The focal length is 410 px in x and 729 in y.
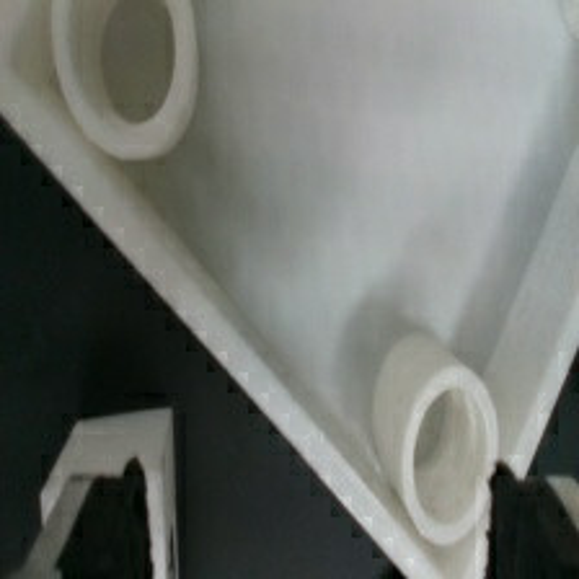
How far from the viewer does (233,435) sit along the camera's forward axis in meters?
0.142

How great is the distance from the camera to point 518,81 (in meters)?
0.148

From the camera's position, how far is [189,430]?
0.455ft

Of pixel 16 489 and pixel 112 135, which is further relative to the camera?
pixel 16 489

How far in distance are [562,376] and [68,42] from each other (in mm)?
150

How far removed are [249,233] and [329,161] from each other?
3.0 centimetres

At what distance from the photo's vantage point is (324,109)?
0.442 feet

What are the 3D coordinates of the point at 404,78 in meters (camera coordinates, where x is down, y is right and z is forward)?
(-0.040, 0.038, 0.139)

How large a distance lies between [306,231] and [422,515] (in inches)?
2.45

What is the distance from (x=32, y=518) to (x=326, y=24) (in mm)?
130

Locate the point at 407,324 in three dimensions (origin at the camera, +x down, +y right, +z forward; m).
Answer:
(0.008, 0.041, 0.148)

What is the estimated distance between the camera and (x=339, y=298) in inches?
5.57

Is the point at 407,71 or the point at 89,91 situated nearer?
the point at 89,91

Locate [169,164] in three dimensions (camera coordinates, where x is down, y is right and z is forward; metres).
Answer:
(-0.021, -0.038, 0.125)

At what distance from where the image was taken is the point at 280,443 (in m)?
0.145

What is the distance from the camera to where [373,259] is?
14.3 centimetres

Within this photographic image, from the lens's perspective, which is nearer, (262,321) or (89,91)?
(89,91)

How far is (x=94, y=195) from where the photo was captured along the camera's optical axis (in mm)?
98

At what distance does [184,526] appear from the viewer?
14.2cm

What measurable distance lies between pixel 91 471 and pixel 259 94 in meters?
0.078

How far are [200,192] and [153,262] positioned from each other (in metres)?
0.030
